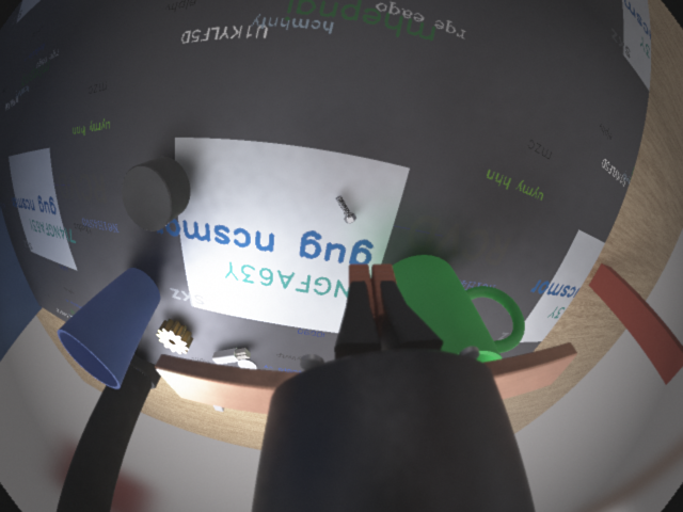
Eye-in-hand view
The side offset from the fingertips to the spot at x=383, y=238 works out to 2.0 cm to the right.
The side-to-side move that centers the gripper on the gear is 20.7 cm to the left.
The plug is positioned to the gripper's left.
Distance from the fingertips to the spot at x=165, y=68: 21.0 cm.
